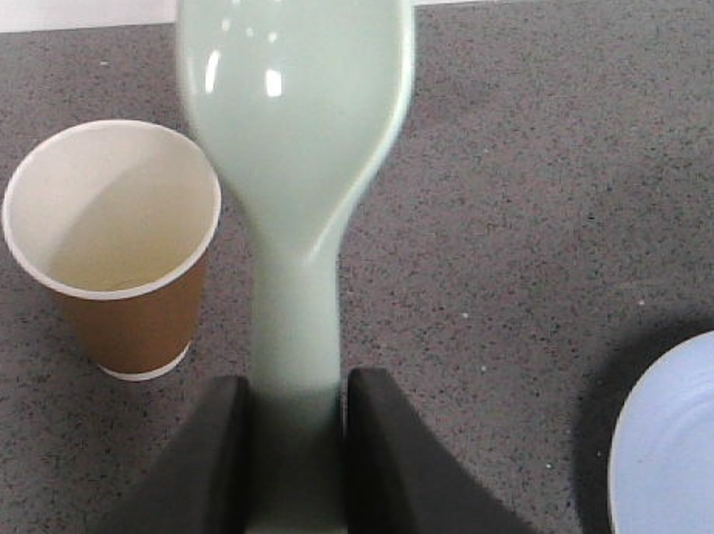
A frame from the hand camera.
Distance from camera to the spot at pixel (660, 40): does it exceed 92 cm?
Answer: no
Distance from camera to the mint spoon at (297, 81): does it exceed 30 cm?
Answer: no
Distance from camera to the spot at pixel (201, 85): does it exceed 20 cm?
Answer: no
